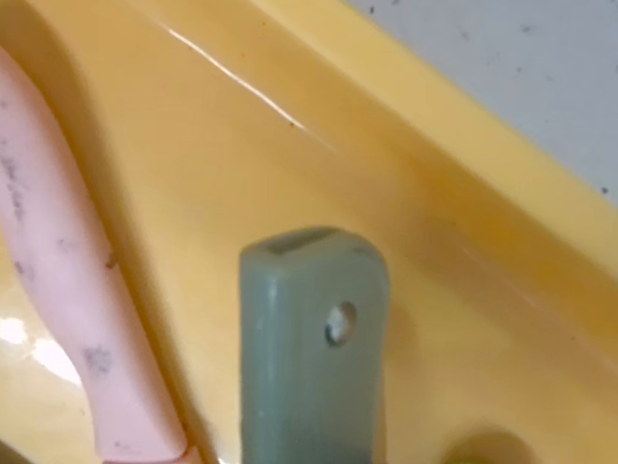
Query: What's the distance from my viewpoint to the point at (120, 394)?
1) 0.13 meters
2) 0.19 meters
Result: 1
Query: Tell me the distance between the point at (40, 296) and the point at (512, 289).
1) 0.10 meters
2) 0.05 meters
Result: 1
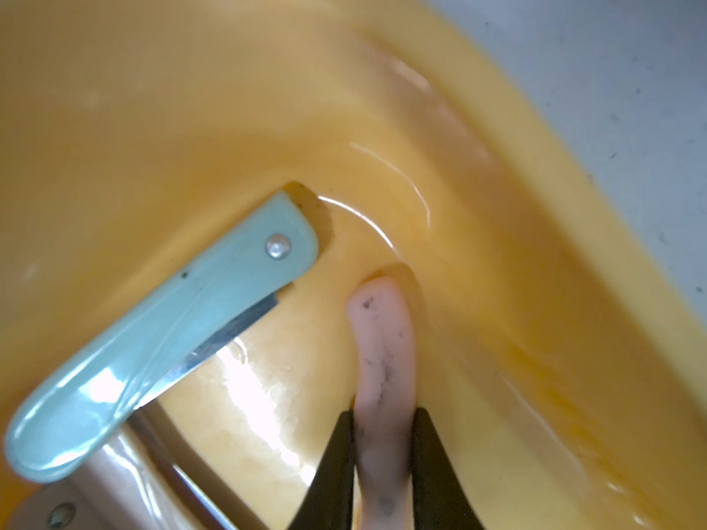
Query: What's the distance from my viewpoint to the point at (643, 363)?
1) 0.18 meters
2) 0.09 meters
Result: 2
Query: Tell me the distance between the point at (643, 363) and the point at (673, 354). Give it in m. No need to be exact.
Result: 0.01 meters
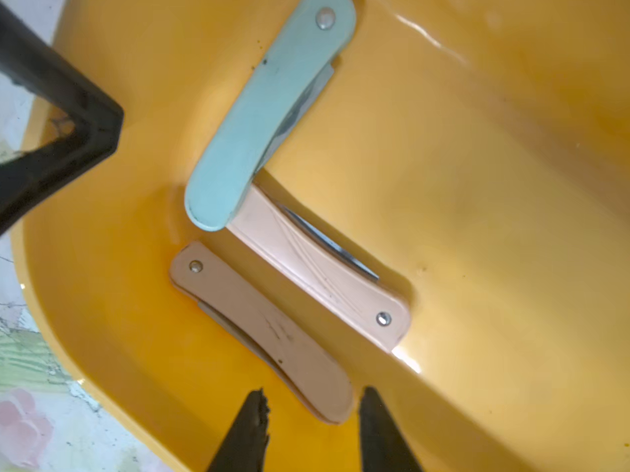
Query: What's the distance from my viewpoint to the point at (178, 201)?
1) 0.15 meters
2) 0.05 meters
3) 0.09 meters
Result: 1
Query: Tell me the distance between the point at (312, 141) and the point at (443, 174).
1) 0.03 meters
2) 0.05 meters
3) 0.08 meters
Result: 2
